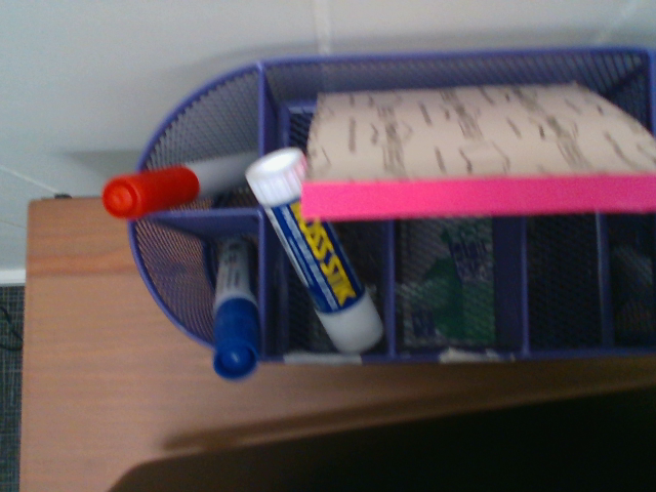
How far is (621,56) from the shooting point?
0.227 meters

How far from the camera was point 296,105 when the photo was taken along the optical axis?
0.871ft

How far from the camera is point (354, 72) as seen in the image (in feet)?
0.784

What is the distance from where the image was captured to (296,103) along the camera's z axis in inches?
10.44
